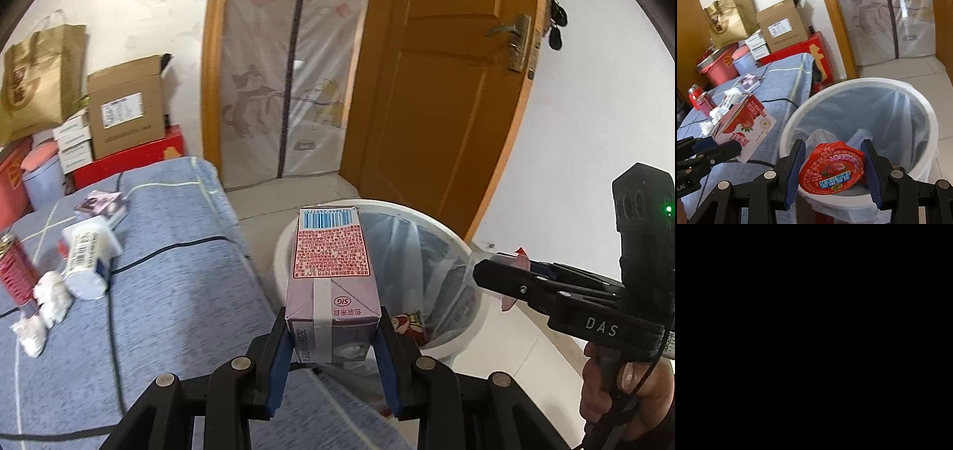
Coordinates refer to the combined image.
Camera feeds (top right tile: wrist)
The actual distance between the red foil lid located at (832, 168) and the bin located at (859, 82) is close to 243 mm.
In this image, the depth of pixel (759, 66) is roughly 1003 mm.
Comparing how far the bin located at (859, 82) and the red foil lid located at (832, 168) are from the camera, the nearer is the red foil lid.
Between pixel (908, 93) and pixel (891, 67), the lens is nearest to pixel (908, 93).
